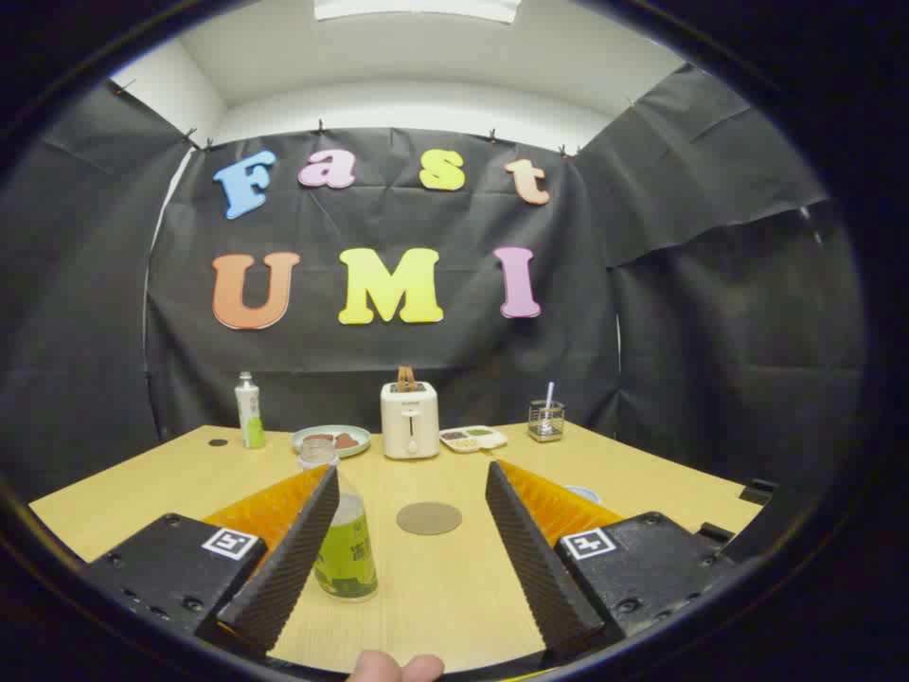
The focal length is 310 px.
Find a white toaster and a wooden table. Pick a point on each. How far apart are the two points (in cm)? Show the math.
White toaster: pixel (409, 420), depth ≈ 63.5 cm
Wooden table: pixel (655, 478), depth ≈ 38.5 cm
Offset across the image ≈ 48.2 cm
Depth offset = 63.5 − 38.5 = 25.0 cm
Total distance = √(offset across the image² + depth offset²) = √(48.2² + 25.0²) = 54.3 cm
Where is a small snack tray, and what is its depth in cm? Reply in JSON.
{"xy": [472, 438], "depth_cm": 72.8}
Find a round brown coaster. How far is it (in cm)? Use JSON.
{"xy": [428, 518], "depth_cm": 38.0}
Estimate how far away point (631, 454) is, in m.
0.534
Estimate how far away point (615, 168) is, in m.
0.892
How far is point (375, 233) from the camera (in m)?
1.002
